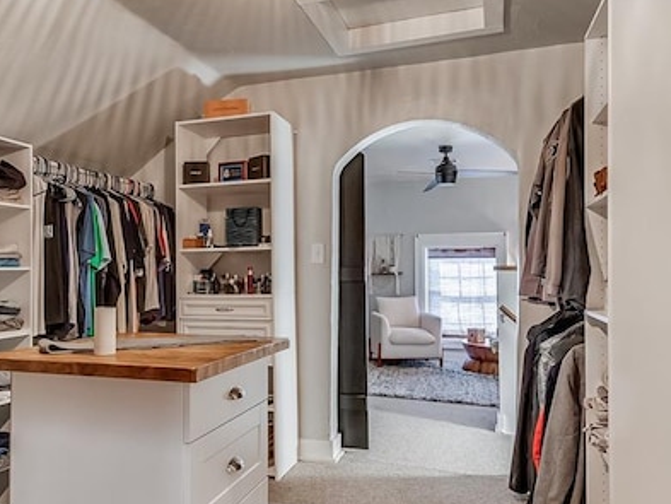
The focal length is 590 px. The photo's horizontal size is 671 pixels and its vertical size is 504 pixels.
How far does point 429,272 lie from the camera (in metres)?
8.10

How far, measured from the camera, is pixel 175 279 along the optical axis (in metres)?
3.70

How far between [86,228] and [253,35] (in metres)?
1.35

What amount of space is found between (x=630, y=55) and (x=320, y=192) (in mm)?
2145

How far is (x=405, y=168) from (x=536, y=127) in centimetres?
366

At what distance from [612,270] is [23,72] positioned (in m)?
2.50

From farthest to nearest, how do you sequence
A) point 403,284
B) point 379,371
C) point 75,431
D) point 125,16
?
point 403,284 > point 379,371 > point 125,16 > point 75,431

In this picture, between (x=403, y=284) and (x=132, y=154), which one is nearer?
(x=132, y=154)

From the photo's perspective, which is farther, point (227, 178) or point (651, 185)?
point (227, 178)

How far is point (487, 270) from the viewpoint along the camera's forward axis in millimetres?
7968

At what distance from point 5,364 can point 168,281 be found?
6.83ft

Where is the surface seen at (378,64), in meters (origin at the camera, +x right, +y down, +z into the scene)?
(0.24, -1.12, 3.56)

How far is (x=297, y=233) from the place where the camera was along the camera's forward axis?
3724 mm

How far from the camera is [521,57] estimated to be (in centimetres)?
343

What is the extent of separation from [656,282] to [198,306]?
2.44 metres

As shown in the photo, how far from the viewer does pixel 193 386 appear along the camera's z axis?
156 centimetres

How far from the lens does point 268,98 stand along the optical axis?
3848mm

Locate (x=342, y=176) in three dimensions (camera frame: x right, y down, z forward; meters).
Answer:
(0.04, -0.50, 3.94)

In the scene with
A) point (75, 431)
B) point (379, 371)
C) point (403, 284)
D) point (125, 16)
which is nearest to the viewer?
point (75, 431)

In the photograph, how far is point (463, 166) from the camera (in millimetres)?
6876

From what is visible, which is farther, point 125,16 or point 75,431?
point 125,16

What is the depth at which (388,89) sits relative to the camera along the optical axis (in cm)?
364

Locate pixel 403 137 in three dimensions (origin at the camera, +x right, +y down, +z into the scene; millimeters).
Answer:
(606, -1039, 5444)
